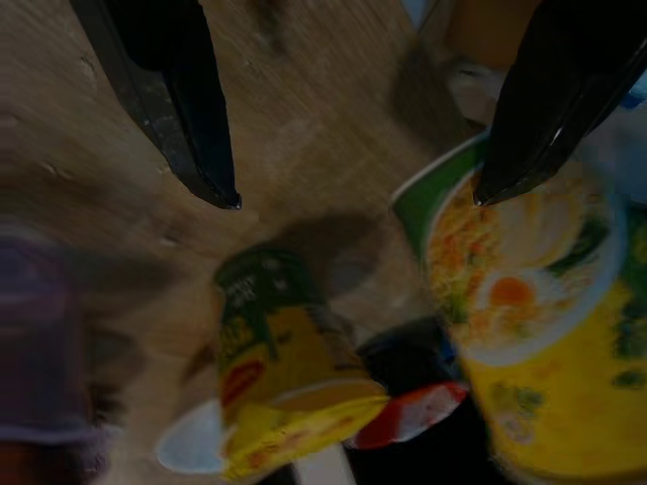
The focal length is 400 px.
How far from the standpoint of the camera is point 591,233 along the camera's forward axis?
0.111 meters

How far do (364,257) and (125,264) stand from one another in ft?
0.540

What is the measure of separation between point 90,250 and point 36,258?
24 millimetres

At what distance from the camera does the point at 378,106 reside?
0.212 meters

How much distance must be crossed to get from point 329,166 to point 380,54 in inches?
2.58

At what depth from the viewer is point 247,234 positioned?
24.3 centimetres

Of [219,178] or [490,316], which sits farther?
[490,316]

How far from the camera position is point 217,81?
87 mm

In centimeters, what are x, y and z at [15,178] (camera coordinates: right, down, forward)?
(-13.5, -3.2, 17.4)

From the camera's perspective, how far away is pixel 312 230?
264mm

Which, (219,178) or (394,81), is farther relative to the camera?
(394,81)

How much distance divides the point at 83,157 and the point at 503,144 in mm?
171

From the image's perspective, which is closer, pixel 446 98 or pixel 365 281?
pixel 446 98

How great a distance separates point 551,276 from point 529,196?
0.081ft

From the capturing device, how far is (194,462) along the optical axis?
1.055 feet

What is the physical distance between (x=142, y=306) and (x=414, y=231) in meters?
0.185

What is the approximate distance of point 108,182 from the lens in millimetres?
188

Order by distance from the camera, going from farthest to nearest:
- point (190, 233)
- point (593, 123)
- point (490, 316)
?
point (190, 233) → point (490, 316) → point (593, 123)

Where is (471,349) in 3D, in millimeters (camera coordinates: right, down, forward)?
(52, 35, 140)

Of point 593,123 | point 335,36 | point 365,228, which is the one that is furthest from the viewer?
point 365,228

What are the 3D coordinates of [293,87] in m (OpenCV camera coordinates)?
(-0.014, -0.075, 0.185)

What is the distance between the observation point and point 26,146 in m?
0.166

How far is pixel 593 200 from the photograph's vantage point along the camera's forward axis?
0.365ft
